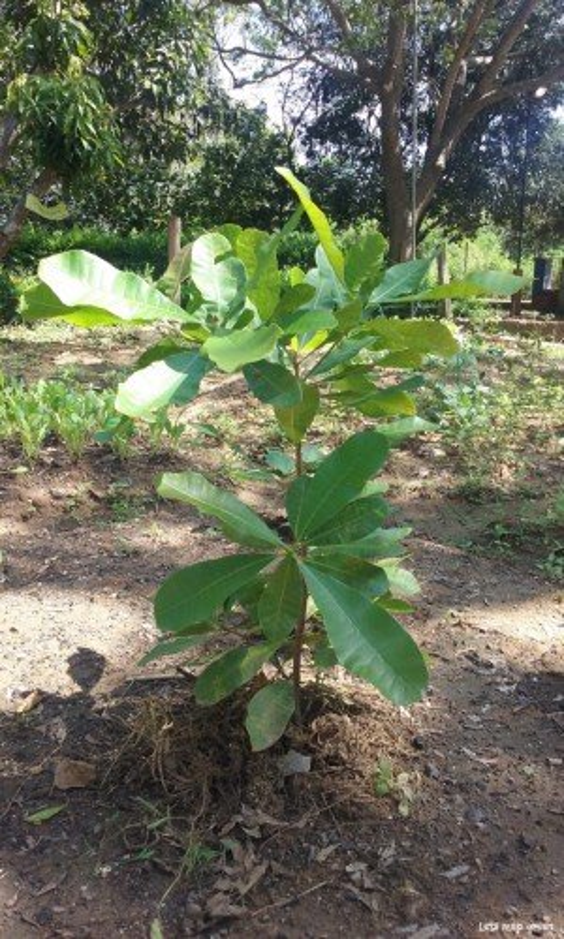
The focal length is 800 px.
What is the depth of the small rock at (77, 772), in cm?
160.8
